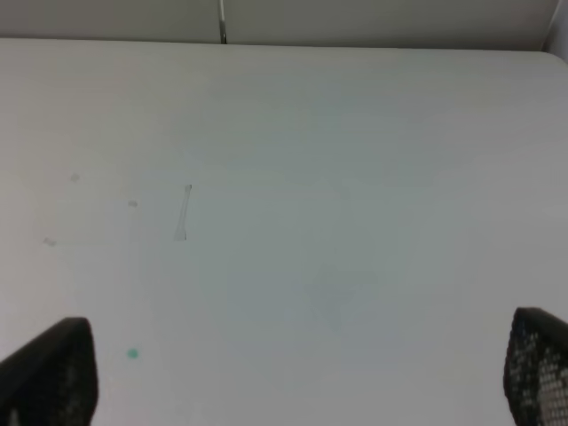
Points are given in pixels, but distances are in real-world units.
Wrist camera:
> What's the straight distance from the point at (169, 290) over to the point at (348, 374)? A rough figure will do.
about 6 in
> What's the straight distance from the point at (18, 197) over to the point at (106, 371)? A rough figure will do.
about 8 in
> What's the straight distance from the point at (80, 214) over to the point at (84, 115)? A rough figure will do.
about 6 in
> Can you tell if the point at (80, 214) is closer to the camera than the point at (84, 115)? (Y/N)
Y
